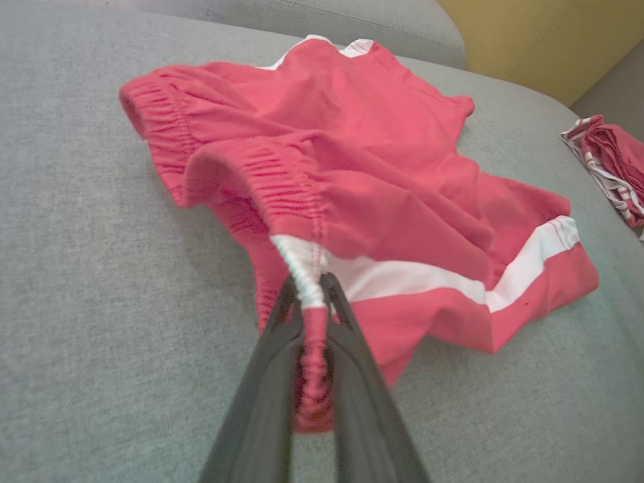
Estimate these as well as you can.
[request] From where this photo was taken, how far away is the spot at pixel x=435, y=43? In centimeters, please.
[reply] That's 63.1 centimeters.
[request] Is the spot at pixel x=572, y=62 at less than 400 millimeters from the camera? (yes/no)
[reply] No.
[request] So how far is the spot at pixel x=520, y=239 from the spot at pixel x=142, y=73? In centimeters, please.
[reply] 28.7 centimeters or so.
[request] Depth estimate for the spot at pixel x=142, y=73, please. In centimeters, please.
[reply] The depth is 21.5 centimeters.
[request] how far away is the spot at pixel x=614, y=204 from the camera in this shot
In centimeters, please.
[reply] The camera is 37.9 centimeters from the spot at pixel x=614, y=204.
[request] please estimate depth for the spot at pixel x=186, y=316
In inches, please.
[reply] Estimated at 5.5 inches.
